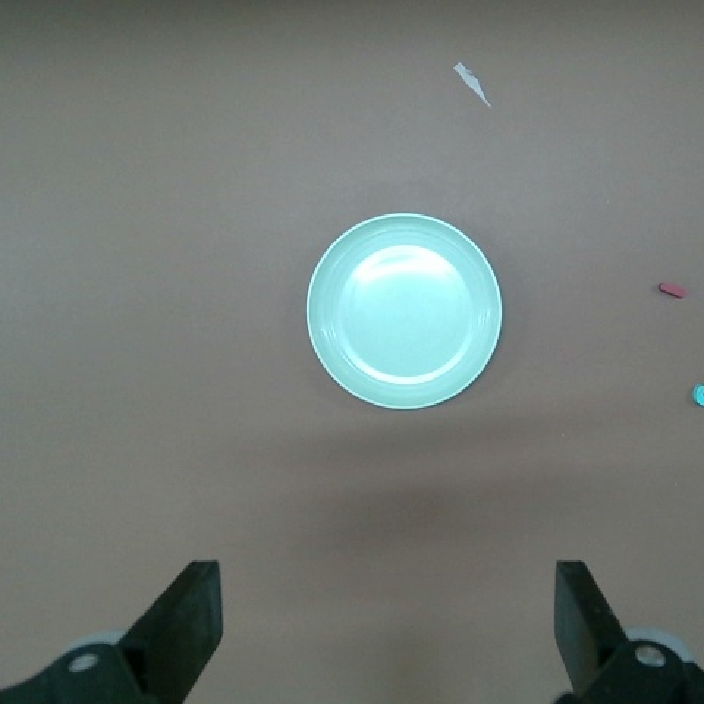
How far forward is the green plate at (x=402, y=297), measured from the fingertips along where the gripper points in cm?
43.8 cm.

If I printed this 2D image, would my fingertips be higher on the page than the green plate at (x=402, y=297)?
No.

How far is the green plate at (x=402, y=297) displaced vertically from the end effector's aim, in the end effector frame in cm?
Up 8.8 cm.

